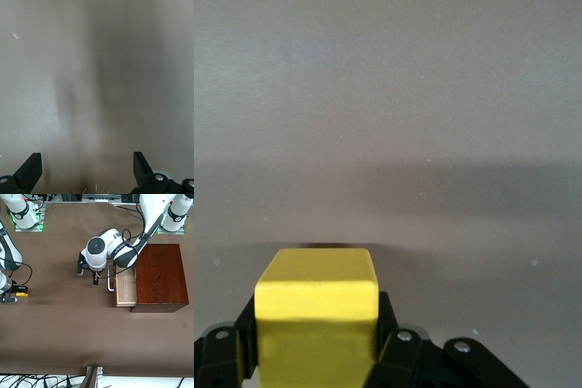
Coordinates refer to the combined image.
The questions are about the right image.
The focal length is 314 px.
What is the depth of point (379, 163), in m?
0.17
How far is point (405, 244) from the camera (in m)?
0.18
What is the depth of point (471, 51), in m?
0.16
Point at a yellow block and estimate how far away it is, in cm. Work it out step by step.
Pixel: (316, 312)
Edges: (255, 317), (377, 317)
Apparent span = 377 − 255 = 122 px
Physical span ≈ 5.1 cm
Distance = focal length × physical span ÷ apparent span = 314 × 5.1 ÷ 122 = 13.1 cm
